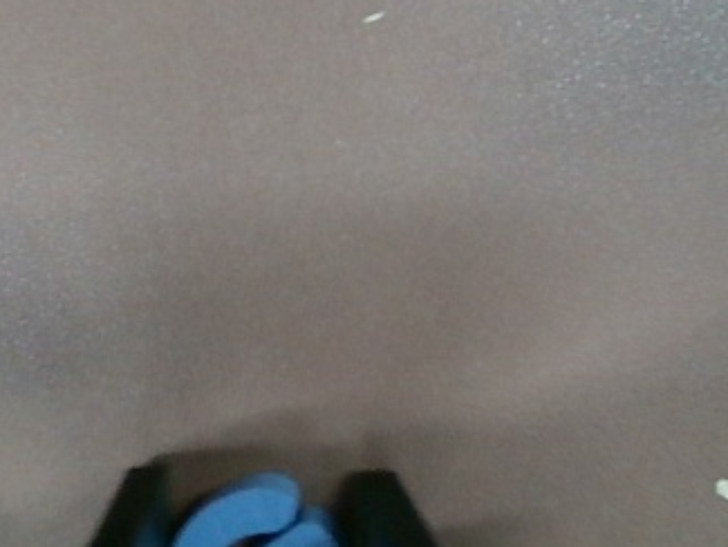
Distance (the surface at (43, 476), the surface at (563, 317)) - 9.9 centimeters
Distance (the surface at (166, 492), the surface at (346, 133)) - 7.2 centimeters
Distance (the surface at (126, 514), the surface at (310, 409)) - 3.6 centimeters
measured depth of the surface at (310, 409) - 15.6 centimeters
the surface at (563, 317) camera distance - 15.2 centimeters
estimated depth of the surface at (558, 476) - 15.6 centimeters
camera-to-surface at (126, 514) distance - 14.1 centimeters
